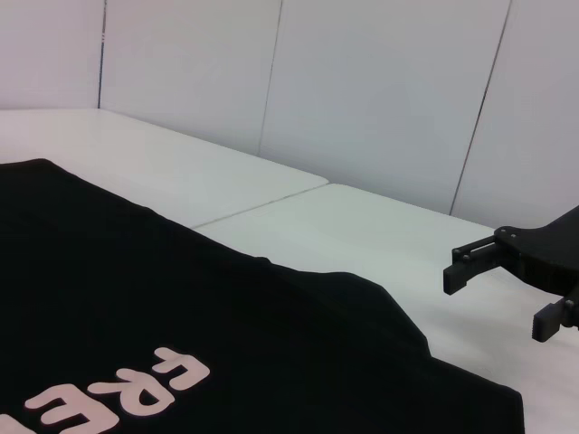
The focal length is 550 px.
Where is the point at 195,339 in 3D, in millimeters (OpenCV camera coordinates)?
(-62, 85, 390)

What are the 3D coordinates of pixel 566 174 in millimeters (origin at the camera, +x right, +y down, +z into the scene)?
(404, -66, 794)

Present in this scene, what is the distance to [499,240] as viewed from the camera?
1.343ft

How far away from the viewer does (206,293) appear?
0.456 meters

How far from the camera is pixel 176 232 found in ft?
1.834

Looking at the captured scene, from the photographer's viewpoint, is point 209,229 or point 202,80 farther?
point 202,80

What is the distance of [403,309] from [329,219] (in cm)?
23.9

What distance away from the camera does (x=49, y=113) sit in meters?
1.012

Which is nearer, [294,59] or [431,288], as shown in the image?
[431,288]

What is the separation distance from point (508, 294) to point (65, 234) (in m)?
0.457

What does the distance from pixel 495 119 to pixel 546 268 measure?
501 mm

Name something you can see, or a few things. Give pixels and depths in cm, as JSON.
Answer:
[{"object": "shirt", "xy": [180, 316], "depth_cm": 41.7}]

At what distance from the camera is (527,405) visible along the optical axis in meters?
0.396

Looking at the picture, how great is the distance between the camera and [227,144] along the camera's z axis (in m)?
1.025

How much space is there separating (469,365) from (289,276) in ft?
0.552

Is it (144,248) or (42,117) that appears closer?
(144,248)

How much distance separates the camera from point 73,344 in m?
0.364

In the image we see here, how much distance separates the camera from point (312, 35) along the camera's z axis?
91.2 cm
